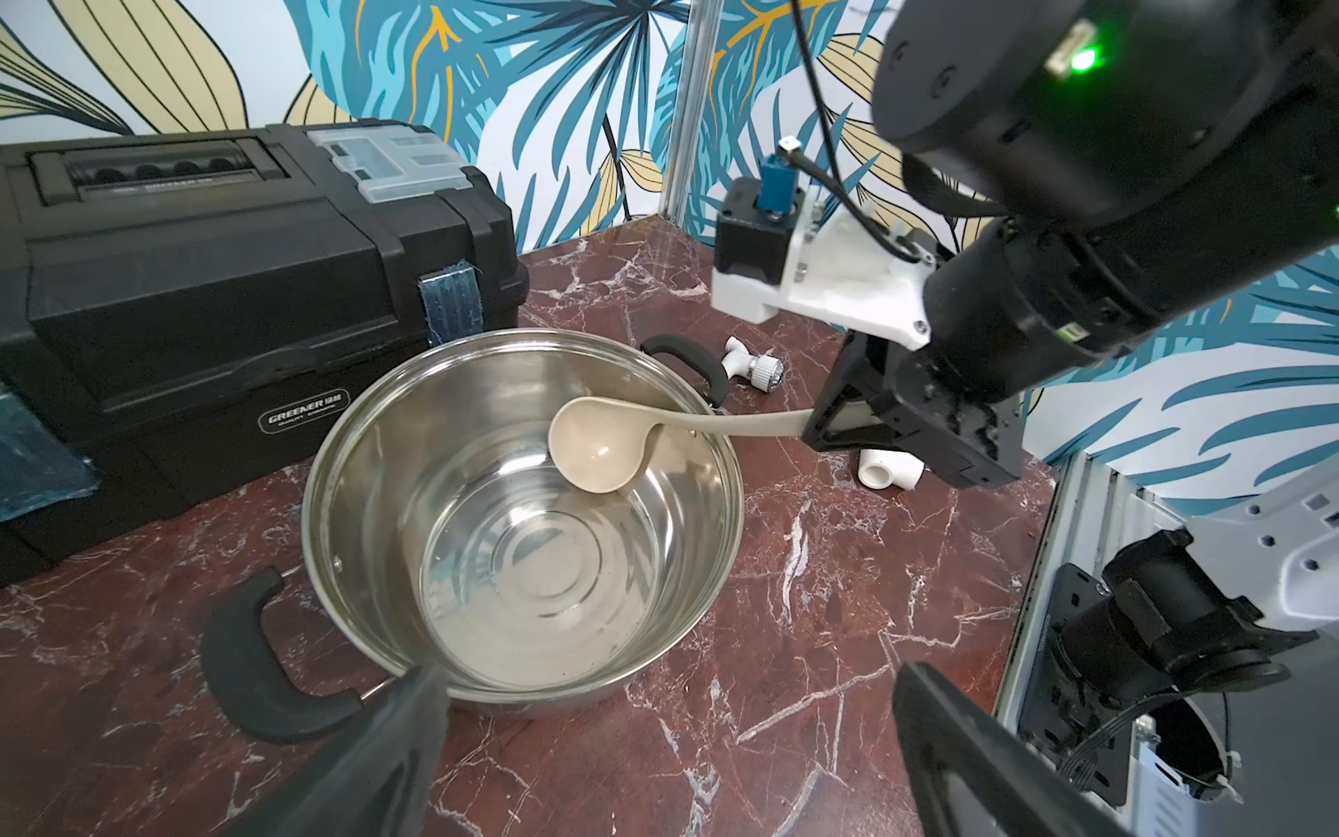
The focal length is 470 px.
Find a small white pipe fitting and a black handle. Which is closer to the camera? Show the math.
Small white pipe fitting: pixel (886, 469), depth ≈ 48.3 cm
Black handle: pixel (667, 344), depth ≈ 39.7 cm
Depths: 39.7 < 48.3
Closer: black handle
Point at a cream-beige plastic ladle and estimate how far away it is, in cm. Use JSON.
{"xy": [597, 431], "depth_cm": 40.9}
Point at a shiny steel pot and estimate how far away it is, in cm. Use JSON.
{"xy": [499, 577], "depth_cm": 36.7}
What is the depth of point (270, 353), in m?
0.322
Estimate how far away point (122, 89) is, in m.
0.360
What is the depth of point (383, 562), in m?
0.311
